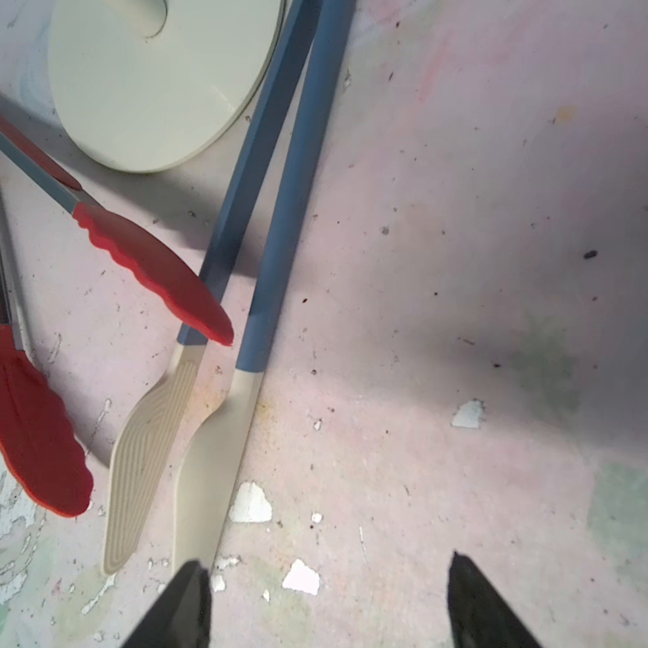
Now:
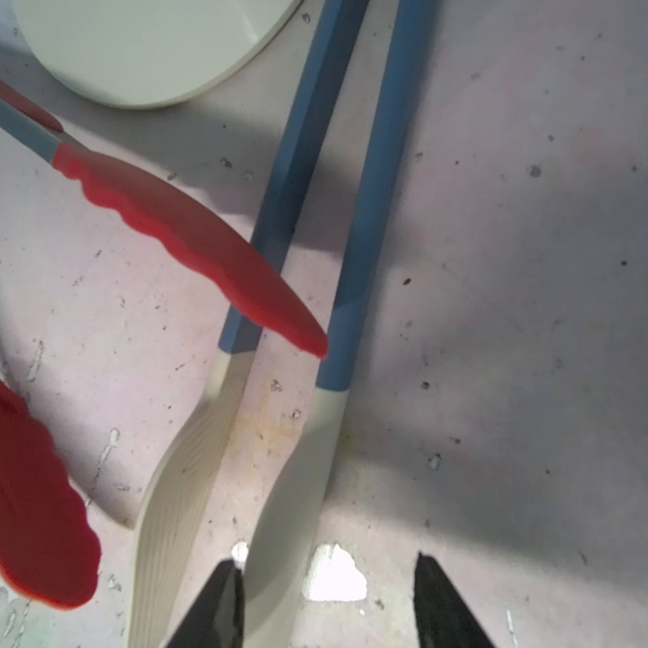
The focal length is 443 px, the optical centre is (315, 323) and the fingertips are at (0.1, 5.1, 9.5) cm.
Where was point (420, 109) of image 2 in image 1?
[316, 185]
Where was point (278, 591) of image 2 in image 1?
[213, 515]
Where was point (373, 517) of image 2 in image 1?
[278, 463]
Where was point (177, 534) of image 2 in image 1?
[143, 469]
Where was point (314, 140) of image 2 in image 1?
[248, 202]
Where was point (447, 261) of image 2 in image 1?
[330, 288]
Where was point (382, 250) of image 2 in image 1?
[290, 279]
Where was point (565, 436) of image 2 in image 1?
[398, 407]
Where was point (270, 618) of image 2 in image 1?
[207, 534]
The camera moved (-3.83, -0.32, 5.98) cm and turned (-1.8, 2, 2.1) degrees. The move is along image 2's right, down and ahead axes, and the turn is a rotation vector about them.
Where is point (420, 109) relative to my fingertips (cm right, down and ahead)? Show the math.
Match in image 1: (316, 185)
Lens distortion: small
Corrected for the turn = (316, 185) rotated by (1.8, -2, -2.1) degrees = (295, 170)
Disparity in x = 295 - 420 = -125 px
Pixels from centre = 295 - 315 = -20 px
Depth = (focal length · move right - pixels from centre · move ahead) / disparity = (443 · (-3.83) - (-20) · 5.98) / (-125) = (-1696.69 - (-119.6)) / (-125) = -1577.09 / (-125) = 12.6 cm
Right of the camera ≈ 3.0 cm
Down from the camera ≈ -5.7 cm
From the fingertips = (right, down, depth) - fingertips = (3.0, -5.7, 12.6) - (0.1, 5.1, 9.5) = (2.9, -10.8, 3.1) cm
Between the fingers? no
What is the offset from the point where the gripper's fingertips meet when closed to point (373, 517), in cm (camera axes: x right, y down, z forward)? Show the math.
Match in image 1: (278, 463)
Lens distortion: small
Corrected for the turn = (278, 463) rotated by (1.8, -2, -2.1) degrees = (268, 450)
Disparity in x = 268 - 373 = -105 px
Pixels from centre = 268 - 315 = -47 px
Depth = (focal length · move right - pixels from centre · move ahead) / disparity = (443 · (-3.83) - (-47) · 5.98) / (-105) = (-1696.69 - (-281.06)) / (-105) = -1415.63 / (-105) = 13.5 cm
Right of the camera ≈ 1.8 cm
Down from the camera ≈ 5.5 cm
From the fingertips = (right, down, depth) - fingertips = (1.8, 5.5, 13.5) - (0.1, 5.1, 9.5) = (1.7, 0.4, 4.0) cm
Between the fingers? no
